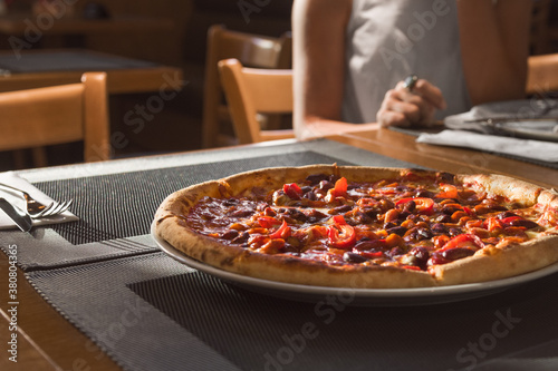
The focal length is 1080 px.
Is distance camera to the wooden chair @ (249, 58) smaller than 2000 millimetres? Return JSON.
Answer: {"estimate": false}
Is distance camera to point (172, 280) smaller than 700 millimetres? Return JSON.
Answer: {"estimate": false}
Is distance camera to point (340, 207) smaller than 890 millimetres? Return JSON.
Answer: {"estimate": false}
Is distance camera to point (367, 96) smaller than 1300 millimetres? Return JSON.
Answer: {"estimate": false}
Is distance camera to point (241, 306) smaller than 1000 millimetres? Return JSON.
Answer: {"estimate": false}
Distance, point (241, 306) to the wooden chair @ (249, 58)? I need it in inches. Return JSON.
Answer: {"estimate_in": 83.0}
